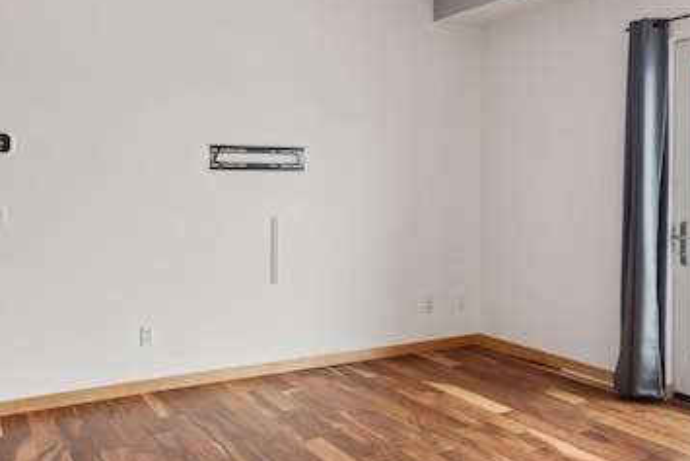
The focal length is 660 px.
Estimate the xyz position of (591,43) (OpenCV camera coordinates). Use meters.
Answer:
(1.60, -1.24, 4.53)

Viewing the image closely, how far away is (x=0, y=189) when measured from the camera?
336 centimetres

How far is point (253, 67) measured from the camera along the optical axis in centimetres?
421

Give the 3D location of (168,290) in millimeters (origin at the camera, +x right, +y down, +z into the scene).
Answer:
(-1091, 371, 3959)

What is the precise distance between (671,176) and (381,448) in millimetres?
2383

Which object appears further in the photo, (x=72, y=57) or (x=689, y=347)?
(x=689, y=347)

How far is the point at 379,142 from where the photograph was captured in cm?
484

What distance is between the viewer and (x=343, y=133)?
15.3 ft

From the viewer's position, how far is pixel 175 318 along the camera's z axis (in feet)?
13.1

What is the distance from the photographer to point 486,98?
5338 millimetres

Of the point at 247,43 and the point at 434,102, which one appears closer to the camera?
the point at 247,43

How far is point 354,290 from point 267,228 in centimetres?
85

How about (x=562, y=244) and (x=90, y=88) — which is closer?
(x=90, y=88)

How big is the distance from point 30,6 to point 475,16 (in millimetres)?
3134

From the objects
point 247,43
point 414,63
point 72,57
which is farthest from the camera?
point 414,63

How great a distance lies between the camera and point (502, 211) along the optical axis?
17.3 feet

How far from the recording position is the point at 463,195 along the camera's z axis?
5339mm

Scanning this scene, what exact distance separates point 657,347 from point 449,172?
1834 mm

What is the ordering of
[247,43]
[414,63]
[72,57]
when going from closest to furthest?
[72,57] → [247,43] → [414,63]

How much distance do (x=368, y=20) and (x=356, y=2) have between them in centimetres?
15

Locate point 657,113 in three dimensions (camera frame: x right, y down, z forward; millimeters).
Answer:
(1795, -692, 4107)

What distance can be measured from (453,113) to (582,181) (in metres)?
1.09

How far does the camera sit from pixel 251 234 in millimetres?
4276
